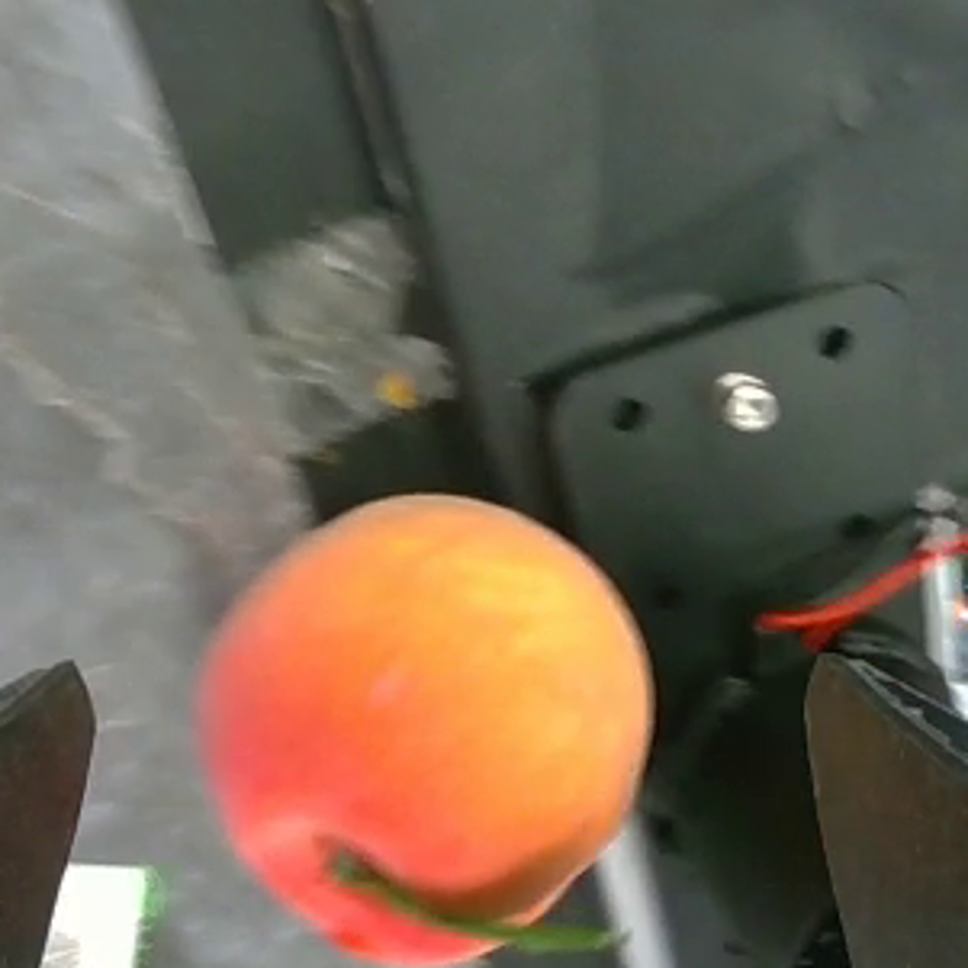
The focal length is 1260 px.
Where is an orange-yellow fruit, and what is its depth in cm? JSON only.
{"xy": [422, 696], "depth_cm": 17.4}
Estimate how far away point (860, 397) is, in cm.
23.3
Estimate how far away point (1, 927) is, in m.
0.120
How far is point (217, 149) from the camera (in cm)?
21.1
